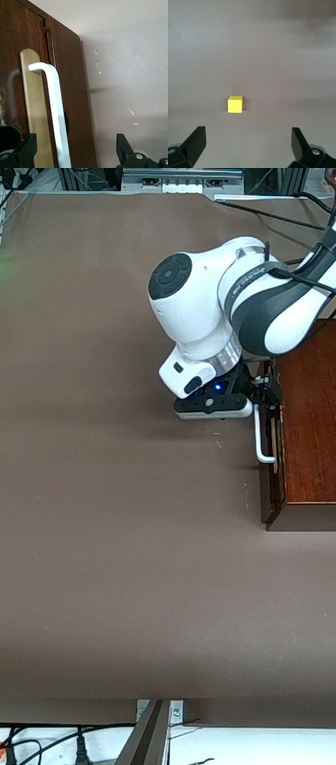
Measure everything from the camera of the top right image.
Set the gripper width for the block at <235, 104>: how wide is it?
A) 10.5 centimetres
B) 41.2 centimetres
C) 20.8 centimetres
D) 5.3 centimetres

D) 5.3 centimetres

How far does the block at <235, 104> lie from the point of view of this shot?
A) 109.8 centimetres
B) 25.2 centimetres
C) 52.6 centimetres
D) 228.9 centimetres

C) 52.6 centimetres

